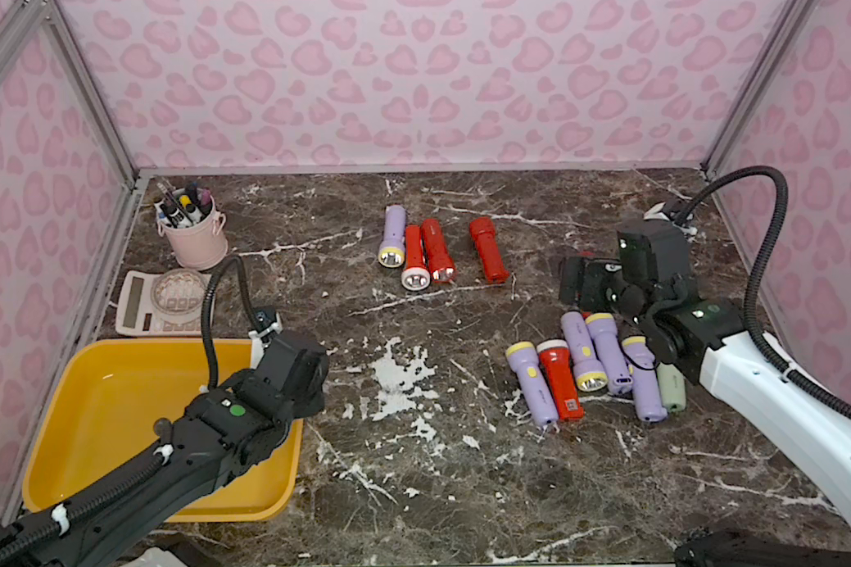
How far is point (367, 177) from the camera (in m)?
1.221
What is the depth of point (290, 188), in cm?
120.8
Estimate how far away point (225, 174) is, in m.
1.240
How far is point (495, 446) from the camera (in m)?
0.881
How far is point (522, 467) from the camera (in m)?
0.863
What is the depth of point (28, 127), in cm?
96.0
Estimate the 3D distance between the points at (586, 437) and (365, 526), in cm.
33.8
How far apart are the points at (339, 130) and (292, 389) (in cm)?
64.4
